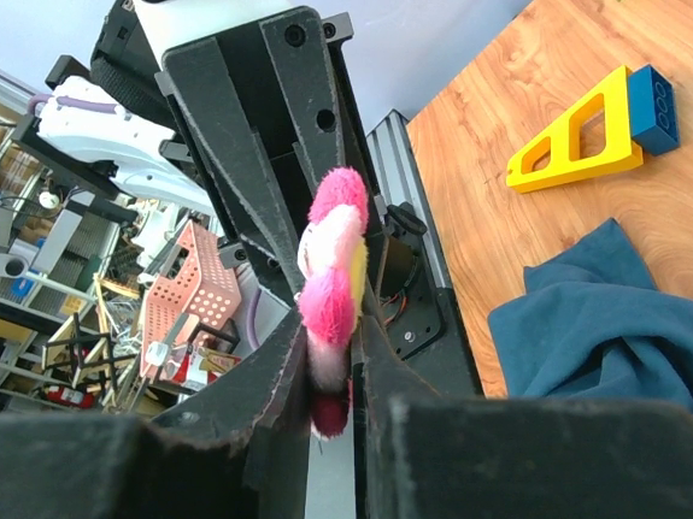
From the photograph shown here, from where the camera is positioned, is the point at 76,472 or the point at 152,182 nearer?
the point at 76,472

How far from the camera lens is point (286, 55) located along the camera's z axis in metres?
0.187

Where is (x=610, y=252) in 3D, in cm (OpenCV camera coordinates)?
(19.6, -0.5, 37.9)

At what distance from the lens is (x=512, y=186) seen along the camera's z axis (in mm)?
480

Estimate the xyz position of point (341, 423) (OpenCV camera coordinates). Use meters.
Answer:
(-0.001, 0.039, 0.124)

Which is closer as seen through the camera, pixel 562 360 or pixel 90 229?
pixel 562 360

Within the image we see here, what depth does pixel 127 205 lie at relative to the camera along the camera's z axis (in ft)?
4.726

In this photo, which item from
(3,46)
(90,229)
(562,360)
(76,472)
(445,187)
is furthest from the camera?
(90,229)

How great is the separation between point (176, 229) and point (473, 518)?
1.438 meters

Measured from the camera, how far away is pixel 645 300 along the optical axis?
9.73 inches

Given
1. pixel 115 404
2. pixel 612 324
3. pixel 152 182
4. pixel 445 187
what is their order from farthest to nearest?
pixel 115 404, pixel 445 187, pixel 152 182, pixel 612 324

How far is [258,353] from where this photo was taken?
107 mm

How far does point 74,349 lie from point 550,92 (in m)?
3.393

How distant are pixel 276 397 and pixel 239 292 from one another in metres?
0.837

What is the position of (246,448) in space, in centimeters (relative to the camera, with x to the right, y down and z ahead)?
(-1.2, 2.3, 6.3)

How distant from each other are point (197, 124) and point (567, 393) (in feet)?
0.766

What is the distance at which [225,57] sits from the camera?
190 millimetres

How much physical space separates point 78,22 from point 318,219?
0.682 metres

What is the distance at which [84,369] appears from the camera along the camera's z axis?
3.063m

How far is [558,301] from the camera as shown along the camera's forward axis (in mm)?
306

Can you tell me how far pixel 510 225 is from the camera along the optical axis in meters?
0.481

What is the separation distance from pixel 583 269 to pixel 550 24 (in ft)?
1.086

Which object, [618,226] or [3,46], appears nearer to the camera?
[618,226]
